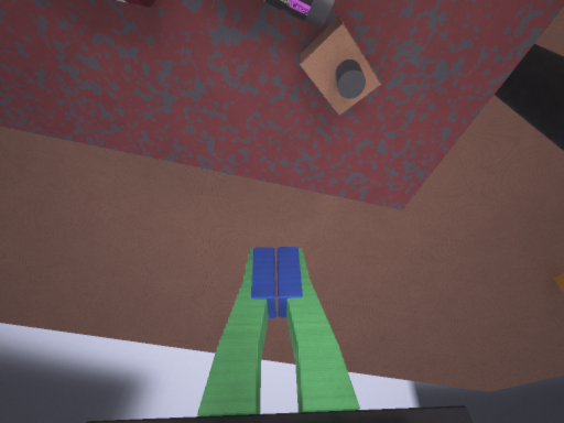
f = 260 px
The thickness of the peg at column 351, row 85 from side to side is 2 centimeters.
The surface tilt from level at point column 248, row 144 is 0 degrees.
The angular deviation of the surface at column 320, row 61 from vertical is 90 degrees.
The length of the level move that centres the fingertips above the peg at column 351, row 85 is 6 centimeters.
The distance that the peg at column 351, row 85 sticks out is 3 centimeters.
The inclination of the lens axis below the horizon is 44 degrees.
